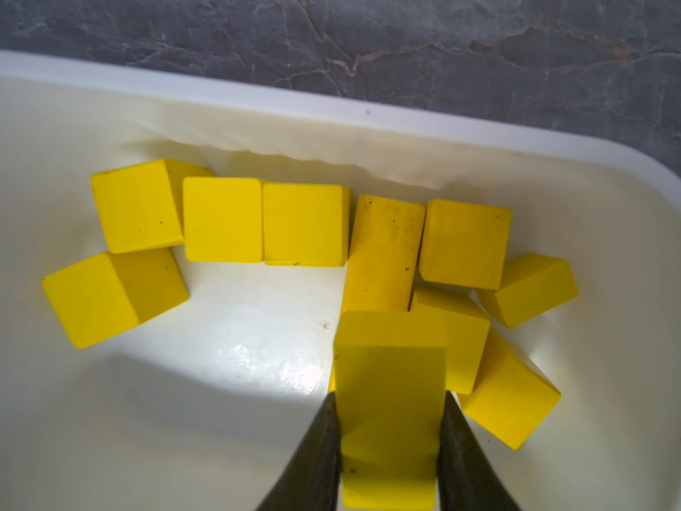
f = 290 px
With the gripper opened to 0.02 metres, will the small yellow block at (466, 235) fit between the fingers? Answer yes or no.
no

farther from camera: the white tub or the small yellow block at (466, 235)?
the white tub

